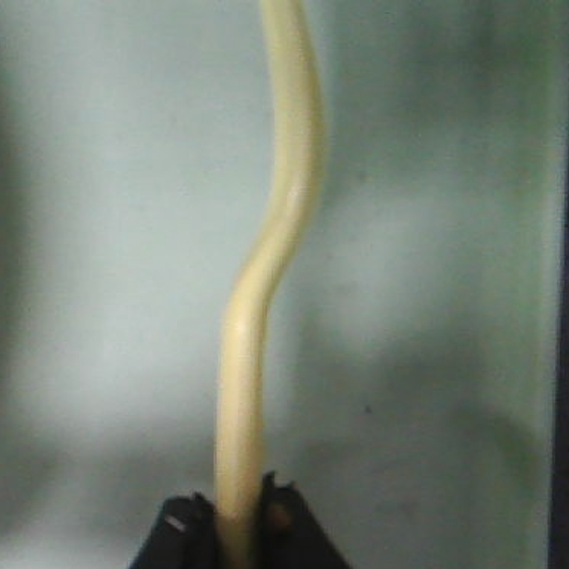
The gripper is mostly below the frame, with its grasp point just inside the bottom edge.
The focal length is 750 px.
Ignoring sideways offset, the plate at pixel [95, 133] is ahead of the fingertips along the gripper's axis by 1.6 inches.
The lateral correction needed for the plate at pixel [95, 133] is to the left.
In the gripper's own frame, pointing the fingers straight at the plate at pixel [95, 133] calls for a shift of 1.0 inches to the left and 2.3 inches up.
